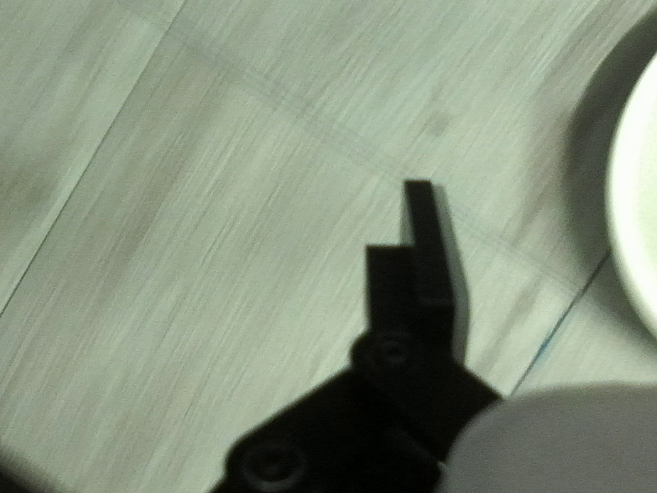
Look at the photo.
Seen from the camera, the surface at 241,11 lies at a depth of 452 mm.
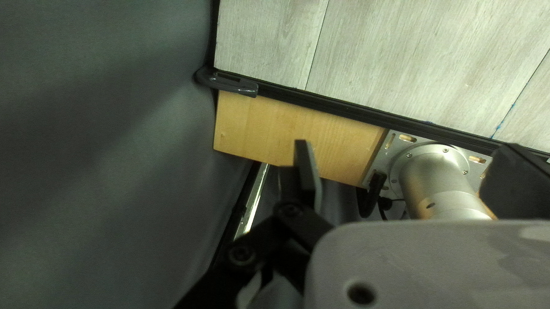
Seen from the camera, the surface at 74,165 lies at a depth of 272 mm.
